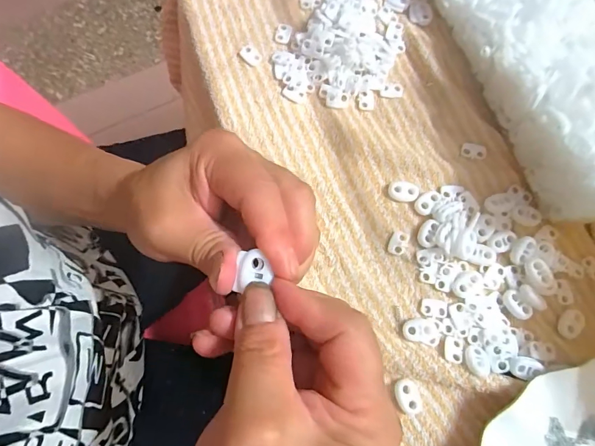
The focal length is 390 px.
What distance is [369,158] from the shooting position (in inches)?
12.08

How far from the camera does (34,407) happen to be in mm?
171

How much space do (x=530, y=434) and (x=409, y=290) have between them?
0.385ft

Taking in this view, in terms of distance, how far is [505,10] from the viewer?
0.288m

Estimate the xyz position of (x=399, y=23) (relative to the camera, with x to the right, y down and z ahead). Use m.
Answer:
(0.089, -0.173, 0.339)

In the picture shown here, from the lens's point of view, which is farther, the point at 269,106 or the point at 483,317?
the point at 269,106

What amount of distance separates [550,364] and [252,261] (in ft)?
0.750

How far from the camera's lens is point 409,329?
0.273 meters

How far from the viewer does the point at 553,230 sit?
297mm

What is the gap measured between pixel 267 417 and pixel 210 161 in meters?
0.113

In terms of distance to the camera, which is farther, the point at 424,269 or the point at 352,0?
the point at 352,0

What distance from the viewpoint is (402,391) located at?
0.858 ft

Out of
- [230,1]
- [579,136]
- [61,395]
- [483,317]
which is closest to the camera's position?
[61,395]

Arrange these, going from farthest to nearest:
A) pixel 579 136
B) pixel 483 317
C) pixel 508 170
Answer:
pixel 508 170 → pixel 483 317 → pixel 579 136

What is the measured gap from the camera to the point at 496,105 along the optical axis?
30.8 centimetres

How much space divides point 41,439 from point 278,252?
0.134 metres

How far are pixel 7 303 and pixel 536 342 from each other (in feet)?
1.037

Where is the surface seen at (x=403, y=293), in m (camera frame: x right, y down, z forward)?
(0.077, 0.051, 0.283)

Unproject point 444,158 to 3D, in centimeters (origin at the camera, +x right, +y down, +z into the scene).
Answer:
(11.8, -5.2, 31.2)

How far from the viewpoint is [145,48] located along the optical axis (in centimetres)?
89.8

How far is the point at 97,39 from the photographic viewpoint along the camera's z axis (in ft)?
2.975

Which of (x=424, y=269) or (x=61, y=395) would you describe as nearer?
(x=61, y=395)

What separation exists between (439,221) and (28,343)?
26.3 cm
